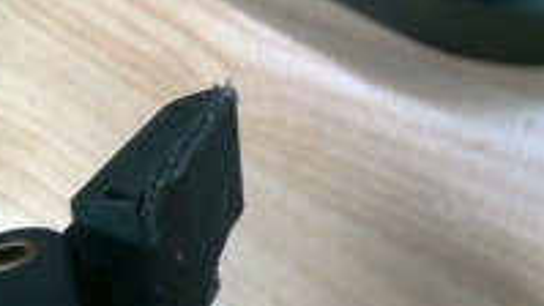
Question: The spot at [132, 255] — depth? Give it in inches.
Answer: 2.8 inches

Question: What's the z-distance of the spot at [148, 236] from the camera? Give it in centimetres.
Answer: 7.2 centimetres

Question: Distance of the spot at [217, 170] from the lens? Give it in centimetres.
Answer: 9.3 centimetres

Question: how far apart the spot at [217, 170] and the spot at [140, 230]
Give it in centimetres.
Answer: 2.3 centimetres

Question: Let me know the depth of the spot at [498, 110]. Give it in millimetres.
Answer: 139 millimetres

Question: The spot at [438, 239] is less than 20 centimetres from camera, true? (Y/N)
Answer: Y

